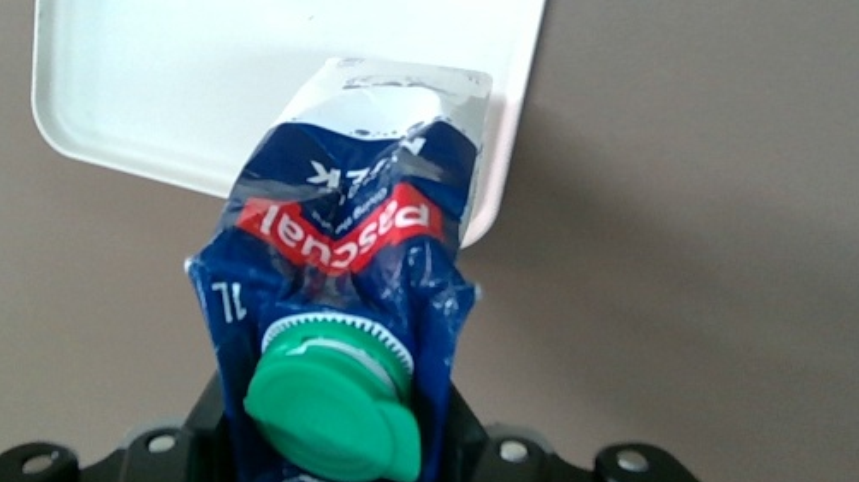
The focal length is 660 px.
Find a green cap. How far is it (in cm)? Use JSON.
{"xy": [329, 390], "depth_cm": 11.7}
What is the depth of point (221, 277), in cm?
12.5
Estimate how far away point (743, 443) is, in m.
0.362
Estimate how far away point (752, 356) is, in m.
0.353
